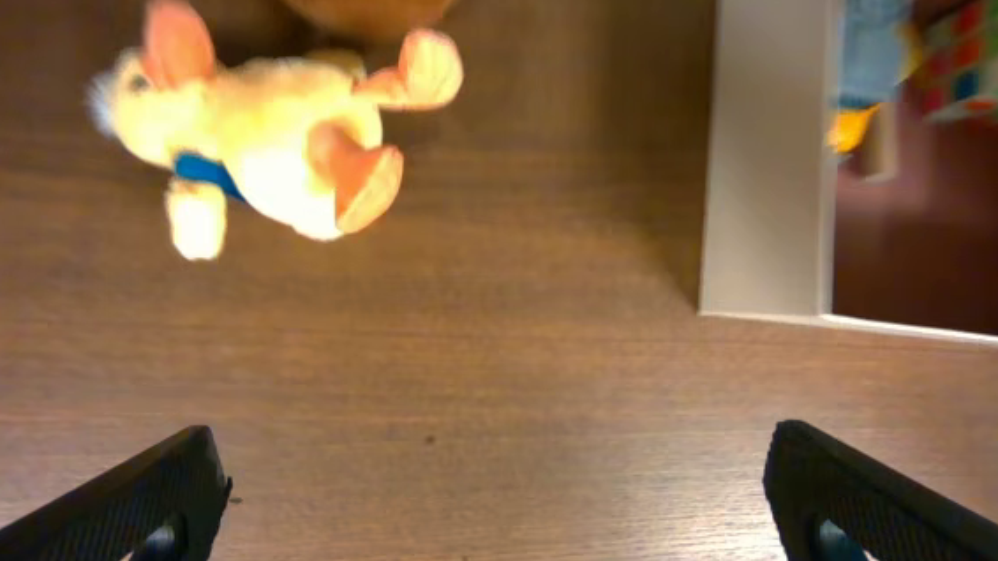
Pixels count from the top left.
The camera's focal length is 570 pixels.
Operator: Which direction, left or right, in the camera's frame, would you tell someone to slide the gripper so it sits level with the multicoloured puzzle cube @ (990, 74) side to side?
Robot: right
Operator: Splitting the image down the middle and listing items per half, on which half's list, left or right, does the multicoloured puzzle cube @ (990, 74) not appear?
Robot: left
